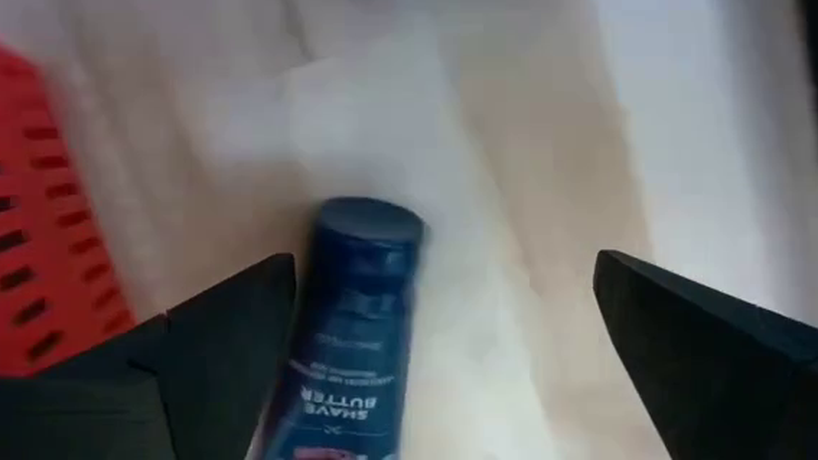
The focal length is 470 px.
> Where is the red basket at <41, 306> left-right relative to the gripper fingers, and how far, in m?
Looks like 0.086 m to the left.
